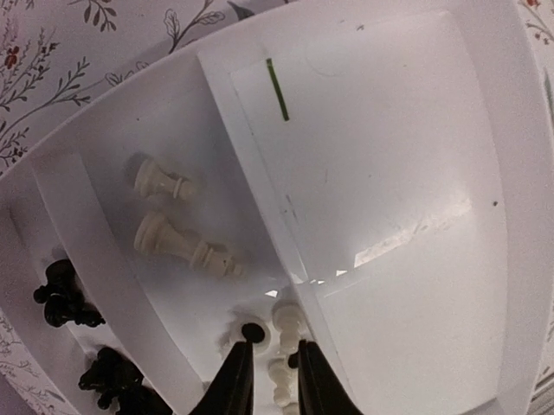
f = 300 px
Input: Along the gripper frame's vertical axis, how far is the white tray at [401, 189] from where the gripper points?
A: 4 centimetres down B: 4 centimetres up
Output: B
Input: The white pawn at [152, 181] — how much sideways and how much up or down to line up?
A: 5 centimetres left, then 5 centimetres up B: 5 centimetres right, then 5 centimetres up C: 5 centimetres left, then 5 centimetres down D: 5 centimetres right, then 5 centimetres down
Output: A
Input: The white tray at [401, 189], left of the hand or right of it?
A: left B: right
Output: B
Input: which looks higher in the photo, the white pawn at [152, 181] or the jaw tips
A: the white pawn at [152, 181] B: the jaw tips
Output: A
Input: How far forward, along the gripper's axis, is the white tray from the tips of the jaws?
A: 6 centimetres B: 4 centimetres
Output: B
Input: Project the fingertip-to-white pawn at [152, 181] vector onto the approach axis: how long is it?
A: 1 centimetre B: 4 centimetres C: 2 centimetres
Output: B
